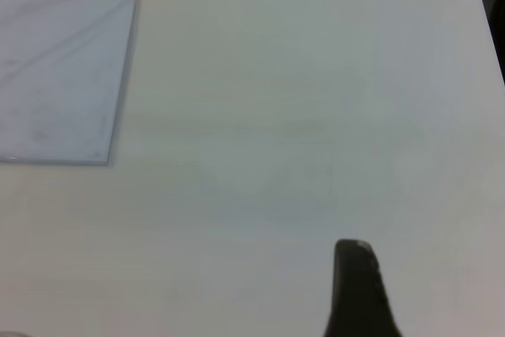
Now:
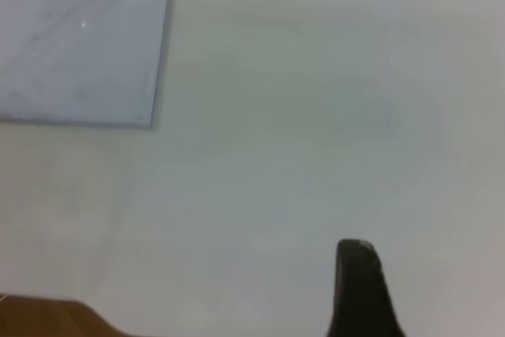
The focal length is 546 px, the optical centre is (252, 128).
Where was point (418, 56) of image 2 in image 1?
[358, 99]
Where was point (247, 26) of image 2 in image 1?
[201, 73]
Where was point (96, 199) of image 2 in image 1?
[48, 234]
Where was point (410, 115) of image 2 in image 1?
[354, 151]
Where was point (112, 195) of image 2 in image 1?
[65, 229]
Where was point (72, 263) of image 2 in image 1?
[20, 298]
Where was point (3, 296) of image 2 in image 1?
out of view
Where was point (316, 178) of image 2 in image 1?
[268, 209]
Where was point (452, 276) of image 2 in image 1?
[401, 298]
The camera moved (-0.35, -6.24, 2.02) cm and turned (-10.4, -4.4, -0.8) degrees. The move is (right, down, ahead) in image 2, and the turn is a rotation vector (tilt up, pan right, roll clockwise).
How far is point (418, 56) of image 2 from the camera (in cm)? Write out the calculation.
Match in image 1: (358, 99)
Lens distortion: small
Corrected for the turn = (358, 99) rotated by (10.4, 4.4, 0.8) degrees = (407, -2)
Parallax in y = -2 - 56 = -58 px
Pixels from centre = -2 - 128 = -130 px
Depth = (focal length × move down - pixels from centre × move ahead) / parallax = (546 × (-6.24) - (-130) × 2.02) / (-58) = (-3407.04 - (-262.6)) / (-58) = -3144.44 / (-58) = 54.2 cm
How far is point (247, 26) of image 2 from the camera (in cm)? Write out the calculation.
Match in image 1: (201, 73)
Lens distortion: small
Corrected for the turn = (201, 73) rotated by (10.4, 4.4, 0.8) degrees = (244, -30)
Parallax in y = -30 - 26 = -56 px
Pixels from centre = -30 - 128 = -158 px
Depth = (focal length × move down - pixels from centre × move ahead) / parallax = (546 × (-6.24) - (-158) × 2.02) / (-56) = (-3407.04 - (-319.16)) / (-56) = -3087.88 / (-56) = 55.1 cm
